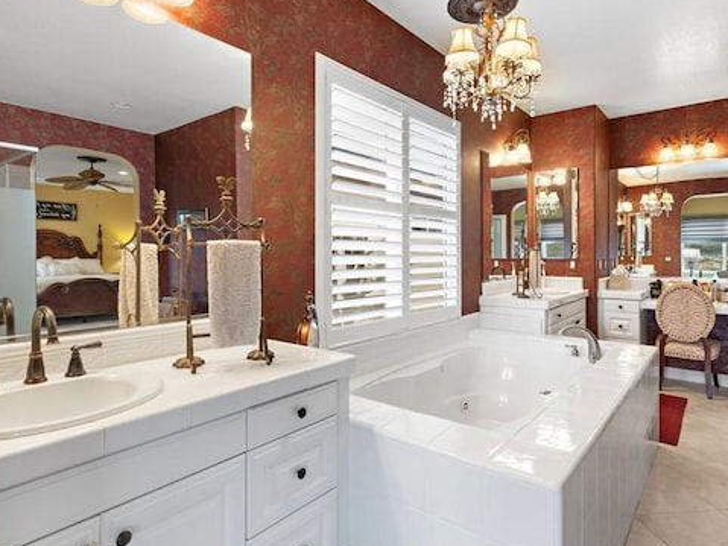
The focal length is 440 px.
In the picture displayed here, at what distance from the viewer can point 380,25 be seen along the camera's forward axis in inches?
100

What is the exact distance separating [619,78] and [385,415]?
3.35 metres

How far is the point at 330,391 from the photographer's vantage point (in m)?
1.53

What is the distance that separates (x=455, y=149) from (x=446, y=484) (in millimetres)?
2393

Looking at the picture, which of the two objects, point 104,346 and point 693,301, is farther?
point 693,301

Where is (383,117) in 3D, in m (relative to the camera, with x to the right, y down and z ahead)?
(0.12, -0.91, 2.56)

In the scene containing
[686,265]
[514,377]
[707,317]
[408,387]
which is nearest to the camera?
[408,387]

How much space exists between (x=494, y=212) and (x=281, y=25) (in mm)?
2573

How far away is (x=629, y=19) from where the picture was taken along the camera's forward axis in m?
2.57

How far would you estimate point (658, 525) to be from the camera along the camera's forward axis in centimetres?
208

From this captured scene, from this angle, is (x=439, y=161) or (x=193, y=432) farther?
(x=439, y=161)

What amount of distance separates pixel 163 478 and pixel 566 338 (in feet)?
8.67

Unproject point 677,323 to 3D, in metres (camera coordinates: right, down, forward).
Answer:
(2.68, 0.43, 3.75)

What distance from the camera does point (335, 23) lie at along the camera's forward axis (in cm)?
226

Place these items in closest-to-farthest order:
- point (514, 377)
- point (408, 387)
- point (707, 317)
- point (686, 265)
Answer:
point (408, 387), point (514, 377), point (707, 317), point (686, 265)

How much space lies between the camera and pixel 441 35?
2816 mm

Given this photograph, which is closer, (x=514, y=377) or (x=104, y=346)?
(x=104, y=346)

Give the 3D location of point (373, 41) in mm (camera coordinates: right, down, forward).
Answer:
(53, -1332, 2500)

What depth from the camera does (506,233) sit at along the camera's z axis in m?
4.23

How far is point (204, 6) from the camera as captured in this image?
1.70 m

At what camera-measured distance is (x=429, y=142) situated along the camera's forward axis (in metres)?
2.93

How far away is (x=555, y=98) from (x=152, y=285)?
3.73 metres

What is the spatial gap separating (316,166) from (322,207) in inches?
8.0
